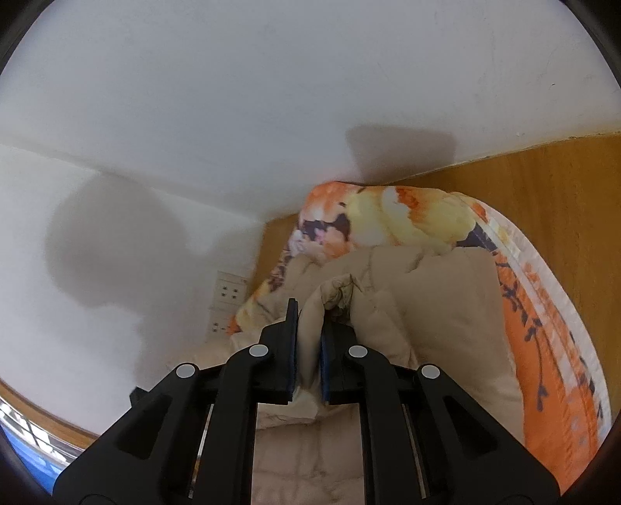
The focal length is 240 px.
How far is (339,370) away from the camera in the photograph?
0.073m

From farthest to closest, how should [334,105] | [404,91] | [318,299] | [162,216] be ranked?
[162,216] > [334,105] > [404,91] > [318,299]

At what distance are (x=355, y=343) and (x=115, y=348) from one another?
0.582 metres

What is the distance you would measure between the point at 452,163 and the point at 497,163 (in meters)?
0.048

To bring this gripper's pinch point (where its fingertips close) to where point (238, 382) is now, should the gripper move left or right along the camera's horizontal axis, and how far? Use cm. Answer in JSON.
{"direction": "left", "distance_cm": 2.2}

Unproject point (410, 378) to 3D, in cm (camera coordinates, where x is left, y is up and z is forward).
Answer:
(-3.5, -4.4, 7.0)

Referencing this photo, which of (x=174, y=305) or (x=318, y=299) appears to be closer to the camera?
(x=318, y=299)

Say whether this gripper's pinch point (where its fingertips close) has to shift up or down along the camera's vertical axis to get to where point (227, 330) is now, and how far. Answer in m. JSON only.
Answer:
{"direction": "down", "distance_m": 0.148}

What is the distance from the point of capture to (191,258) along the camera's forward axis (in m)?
0.482

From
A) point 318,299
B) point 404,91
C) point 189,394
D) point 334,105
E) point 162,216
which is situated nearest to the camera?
point 189,394

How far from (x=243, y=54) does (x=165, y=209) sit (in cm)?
42.6

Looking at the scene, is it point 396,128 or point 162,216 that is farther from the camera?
point 162,216

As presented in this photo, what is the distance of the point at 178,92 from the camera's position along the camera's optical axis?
161 millimetres

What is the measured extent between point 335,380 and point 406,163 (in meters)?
0.215

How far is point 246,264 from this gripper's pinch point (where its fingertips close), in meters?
0.433

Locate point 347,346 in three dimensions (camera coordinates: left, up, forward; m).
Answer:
(-0.015, -0.037, 0.085)

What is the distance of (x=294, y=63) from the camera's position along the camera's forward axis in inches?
5.02

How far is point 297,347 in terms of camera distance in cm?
9.0

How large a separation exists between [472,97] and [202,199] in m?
0.489

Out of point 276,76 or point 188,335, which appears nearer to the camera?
point 276,76

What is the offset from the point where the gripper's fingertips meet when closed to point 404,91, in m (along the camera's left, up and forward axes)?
(-0.065, 0.148, 0.002)

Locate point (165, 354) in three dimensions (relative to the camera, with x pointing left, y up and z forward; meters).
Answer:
(0.332, -0.242, 0.445)

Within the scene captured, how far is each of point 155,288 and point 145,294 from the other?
0.090ft

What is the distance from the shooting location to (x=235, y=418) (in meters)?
0.049

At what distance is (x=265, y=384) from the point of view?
67 mm

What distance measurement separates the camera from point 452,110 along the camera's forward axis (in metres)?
0.131

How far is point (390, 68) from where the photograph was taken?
116 mm
